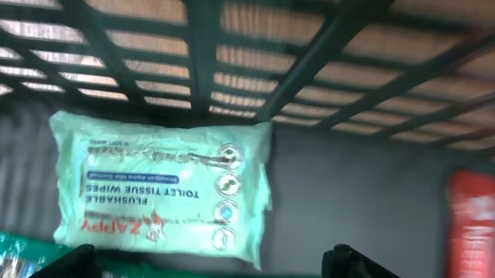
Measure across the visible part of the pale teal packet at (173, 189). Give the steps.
Physical size ≈ 12.1 cm
Edge pixels: (58, 184), (270, 195)
Apparent size = √((270 - 58)² + (195 - 184)²) = 212 px
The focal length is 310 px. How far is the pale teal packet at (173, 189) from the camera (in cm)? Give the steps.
Distance from the camera = focal length × physical size / apparent size = 310 × 12.1 / 212 = 17.7 cm
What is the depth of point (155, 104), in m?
0.18
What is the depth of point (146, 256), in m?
0.18
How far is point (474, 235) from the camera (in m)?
0.20
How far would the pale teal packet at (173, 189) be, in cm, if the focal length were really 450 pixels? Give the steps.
Distance from the camera = focal length × physical size / apparent size = 450 × 12.1 / 212 = 25.7 cm
